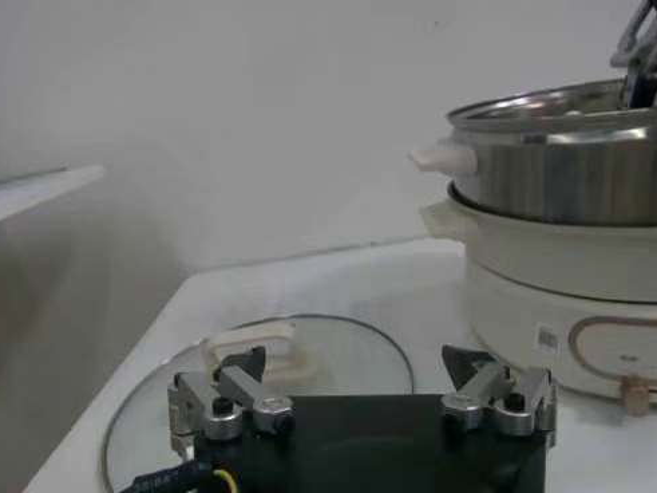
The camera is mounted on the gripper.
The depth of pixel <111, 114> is 26.9 in.
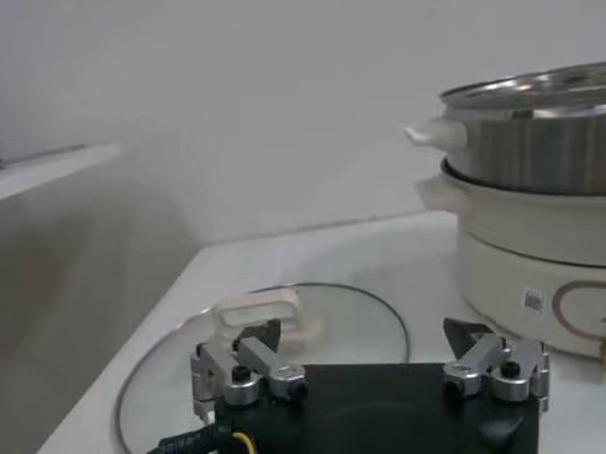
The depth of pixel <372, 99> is 26.4 in.
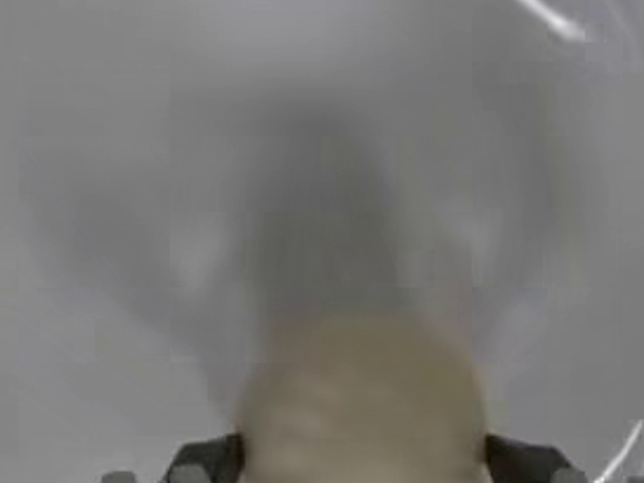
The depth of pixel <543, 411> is 11.4 in.
